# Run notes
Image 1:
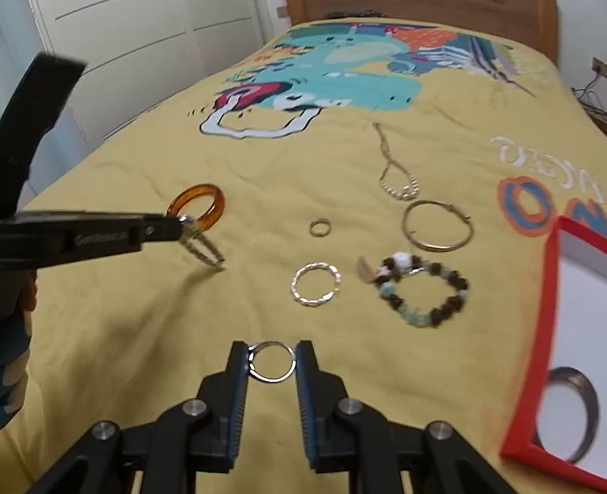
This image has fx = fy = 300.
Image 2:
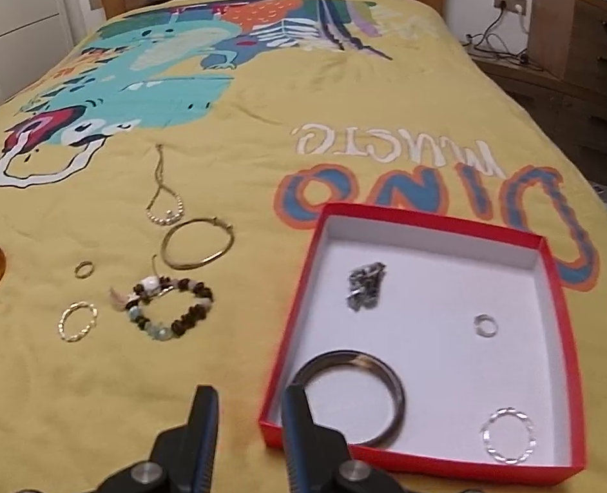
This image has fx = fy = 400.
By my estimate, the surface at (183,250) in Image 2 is 34.5 centimetres from the camera.
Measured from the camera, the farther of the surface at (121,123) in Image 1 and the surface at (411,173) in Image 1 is the surface at (121,123) in Image 1.
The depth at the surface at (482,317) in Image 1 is 18.8 centimetres.
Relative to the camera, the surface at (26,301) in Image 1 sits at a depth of 10.4 centimetres.
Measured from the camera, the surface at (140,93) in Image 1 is 106.6 centimetres away.
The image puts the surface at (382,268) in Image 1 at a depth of 22.7 centimetres.
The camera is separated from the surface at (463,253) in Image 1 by 23.2 centimetres.
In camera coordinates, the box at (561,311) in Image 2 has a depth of 25.2 centimetres.
